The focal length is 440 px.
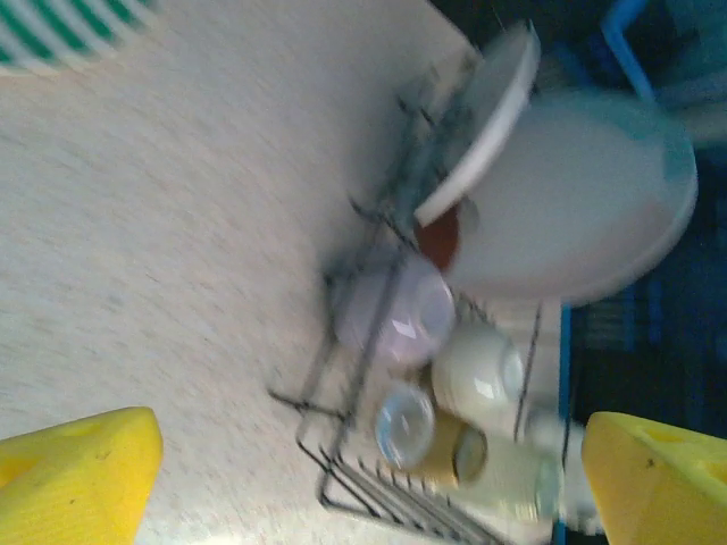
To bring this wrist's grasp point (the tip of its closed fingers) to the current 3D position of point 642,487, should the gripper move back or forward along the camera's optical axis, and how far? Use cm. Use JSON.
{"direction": "back", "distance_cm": 1.9}

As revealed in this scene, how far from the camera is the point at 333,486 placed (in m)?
0.399

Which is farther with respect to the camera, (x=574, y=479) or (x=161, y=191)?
(x=574, y=479)

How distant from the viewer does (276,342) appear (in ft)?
1.196

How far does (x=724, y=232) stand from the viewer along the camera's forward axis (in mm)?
682

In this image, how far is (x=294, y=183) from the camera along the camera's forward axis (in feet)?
1.261

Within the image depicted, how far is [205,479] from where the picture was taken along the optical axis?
0.317 meters

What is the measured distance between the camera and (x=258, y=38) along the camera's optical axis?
0.365 metres

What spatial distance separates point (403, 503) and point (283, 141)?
1.255 feet

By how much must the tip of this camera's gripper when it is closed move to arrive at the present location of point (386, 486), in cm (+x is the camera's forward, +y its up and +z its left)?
(35.3, -18.3, -2.2)

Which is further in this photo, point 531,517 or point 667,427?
point 531,517

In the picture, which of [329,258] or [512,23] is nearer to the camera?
[329,258]

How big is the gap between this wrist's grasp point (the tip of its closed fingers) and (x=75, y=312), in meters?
0.246

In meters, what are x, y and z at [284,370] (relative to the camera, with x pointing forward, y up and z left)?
(0.369, -0.082, 0.066)

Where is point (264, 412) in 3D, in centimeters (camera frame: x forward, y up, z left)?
(35.4, -11.3, 8.0)

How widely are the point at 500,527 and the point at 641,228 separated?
1.515 feet

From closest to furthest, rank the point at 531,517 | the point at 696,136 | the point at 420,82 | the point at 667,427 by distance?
1. the point at 667,427
2. the point at 531,517
3. the point at 420,82
4. the point at 696,136

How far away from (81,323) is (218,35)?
234 millimetres

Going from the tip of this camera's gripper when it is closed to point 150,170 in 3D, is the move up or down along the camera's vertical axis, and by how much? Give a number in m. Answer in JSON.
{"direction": "up", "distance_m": 0.103}

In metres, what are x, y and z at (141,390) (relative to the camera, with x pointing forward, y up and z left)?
(0.290, -0.078, 0.147)

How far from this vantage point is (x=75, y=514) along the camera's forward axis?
69 millimetres

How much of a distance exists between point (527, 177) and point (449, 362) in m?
0.199

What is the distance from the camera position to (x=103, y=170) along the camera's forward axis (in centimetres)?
28.0

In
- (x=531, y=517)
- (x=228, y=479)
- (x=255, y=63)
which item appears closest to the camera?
(x=228, y=479)

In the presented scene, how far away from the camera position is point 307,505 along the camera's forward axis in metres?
0.378

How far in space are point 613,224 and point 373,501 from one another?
13.32 inches

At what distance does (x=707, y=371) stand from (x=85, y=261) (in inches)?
32.18
